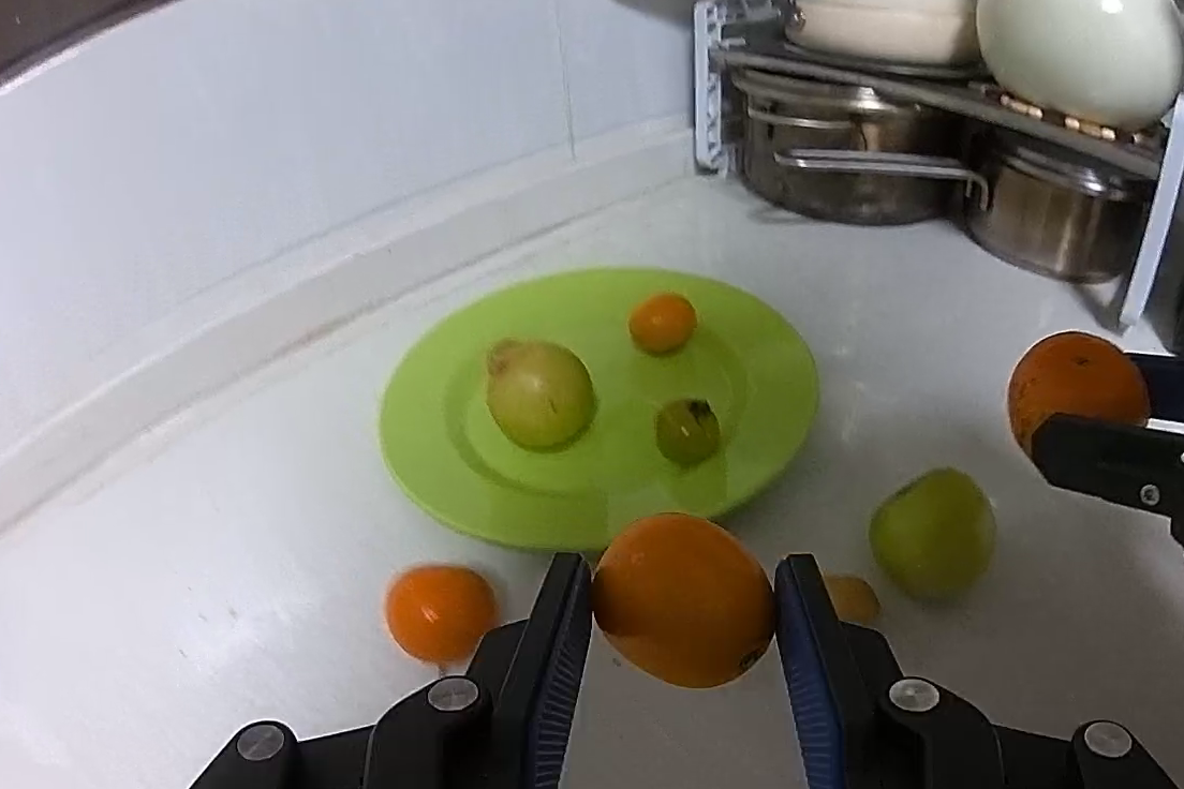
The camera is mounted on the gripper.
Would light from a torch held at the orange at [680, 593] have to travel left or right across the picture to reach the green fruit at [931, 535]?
Right
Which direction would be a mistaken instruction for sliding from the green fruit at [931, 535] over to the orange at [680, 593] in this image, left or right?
Right
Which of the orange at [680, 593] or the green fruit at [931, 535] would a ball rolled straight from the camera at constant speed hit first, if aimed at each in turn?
The orange
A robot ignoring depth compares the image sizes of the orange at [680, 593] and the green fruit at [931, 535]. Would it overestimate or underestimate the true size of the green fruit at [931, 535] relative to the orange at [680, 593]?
Underestimate
